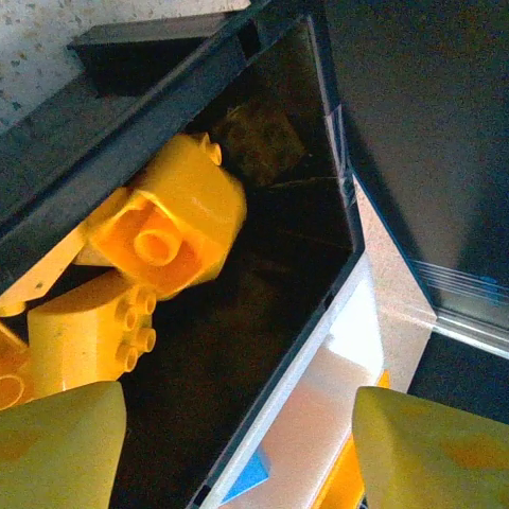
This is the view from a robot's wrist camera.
The move that takes the tool tip to the black bin @ (x=52, y=180), in its own frame, is 1 inch left, 2 inches up and 0 inches forward.
